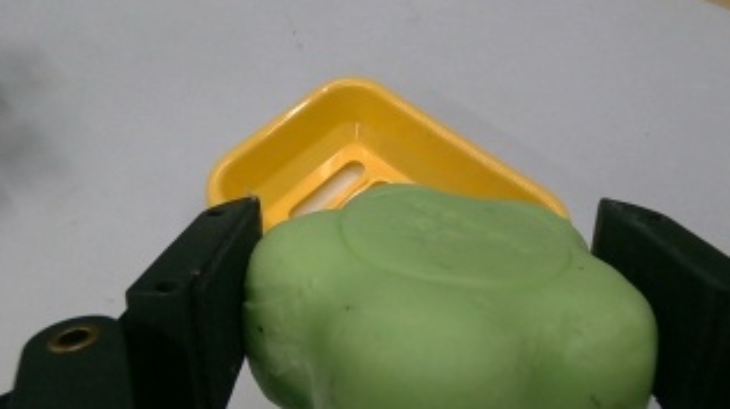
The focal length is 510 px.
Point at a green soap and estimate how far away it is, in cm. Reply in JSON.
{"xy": [449, 335], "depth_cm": 6.2}
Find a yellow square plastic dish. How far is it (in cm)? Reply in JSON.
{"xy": [354, 140], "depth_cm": 24.1}
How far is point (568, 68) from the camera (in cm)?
27.7
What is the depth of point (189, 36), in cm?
31.0
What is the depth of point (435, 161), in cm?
21.7
